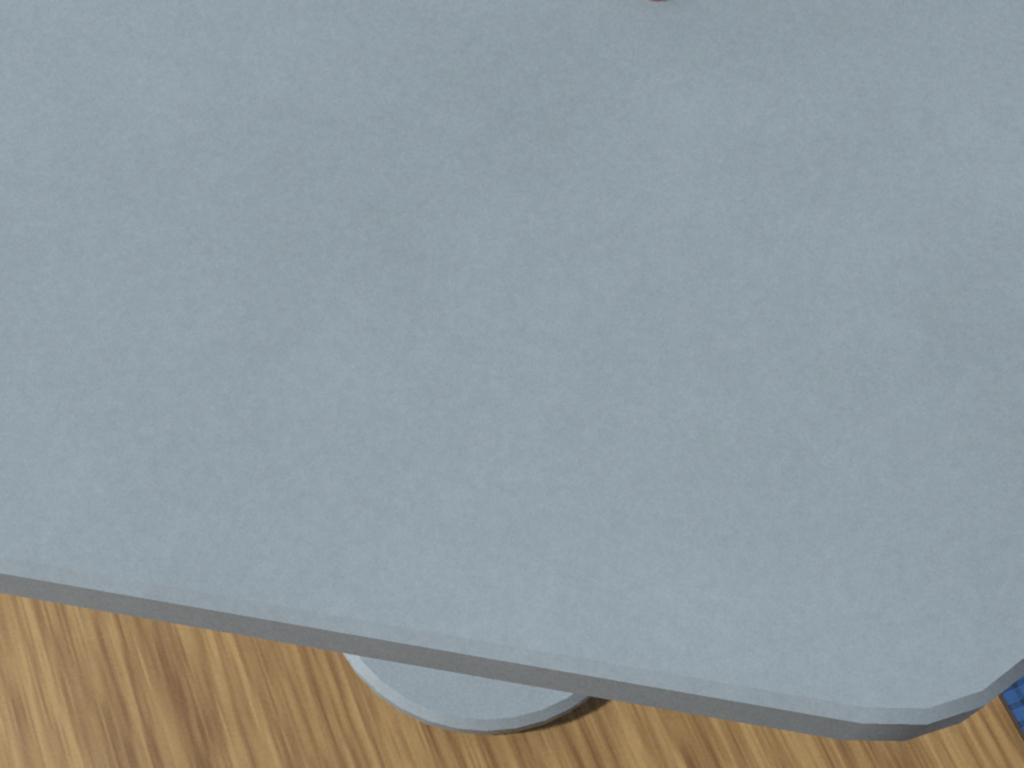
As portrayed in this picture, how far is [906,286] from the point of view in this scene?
0.126 m

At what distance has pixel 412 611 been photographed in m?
0.111

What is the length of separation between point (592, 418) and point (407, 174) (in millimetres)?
29

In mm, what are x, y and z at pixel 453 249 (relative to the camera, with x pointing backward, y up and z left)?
(-126, 12, 5)

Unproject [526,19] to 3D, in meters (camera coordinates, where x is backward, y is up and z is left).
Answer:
(-0.137, 0.035, -0.001)

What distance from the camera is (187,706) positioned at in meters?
0.318

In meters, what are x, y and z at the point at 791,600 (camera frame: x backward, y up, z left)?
(-0.113, -0.017, -0.022)

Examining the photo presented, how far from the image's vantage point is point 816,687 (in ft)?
0.360

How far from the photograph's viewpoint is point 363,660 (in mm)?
316

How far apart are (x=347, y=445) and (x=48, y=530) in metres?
0.024

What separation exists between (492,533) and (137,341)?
34 millimetres

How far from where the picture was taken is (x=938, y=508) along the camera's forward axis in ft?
0.383

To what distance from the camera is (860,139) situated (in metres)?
0.133

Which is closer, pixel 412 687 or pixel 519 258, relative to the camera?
pixel 519 258

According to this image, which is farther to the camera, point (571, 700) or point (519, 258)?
point (571, 700)

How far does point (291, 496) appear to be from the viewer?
115 millimetres

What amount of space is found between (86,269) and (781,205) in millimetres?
62

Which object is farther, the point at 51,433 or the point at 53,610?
the point at 53,610

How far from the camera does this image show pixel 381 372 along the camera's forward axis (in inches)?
4.73

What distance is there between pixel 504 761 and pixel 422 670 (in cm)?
2.7
